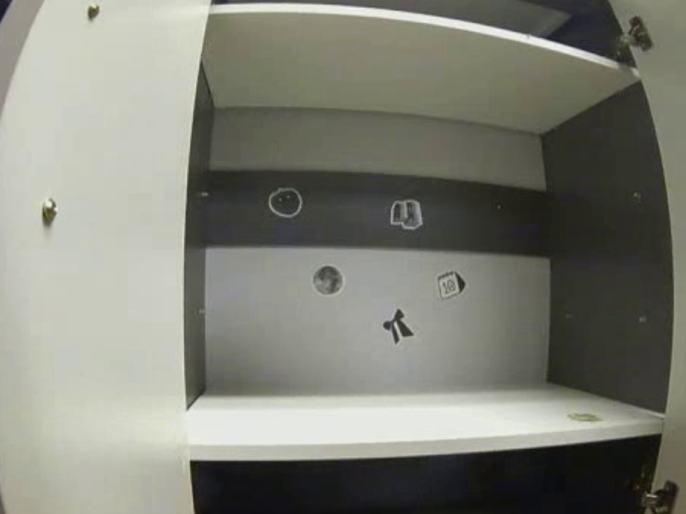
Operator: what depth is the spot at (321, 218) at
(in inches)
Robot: That's 26.3 inches.
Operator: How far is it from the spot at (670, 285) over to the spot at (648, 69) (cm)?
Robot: Approximately 29.4 centimeters.
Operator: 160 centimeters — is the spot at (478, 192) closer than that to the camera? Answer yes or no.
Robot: yes
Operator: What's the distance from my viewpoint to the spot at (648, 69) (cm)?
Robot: Depth: 45.9 centimeters.
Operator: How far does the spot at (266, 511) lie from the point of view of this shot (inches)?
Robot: Estimated at 21.6 inches.
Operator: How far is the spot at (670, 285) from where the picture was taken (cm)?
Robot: Roughly 44.1 centimeters.
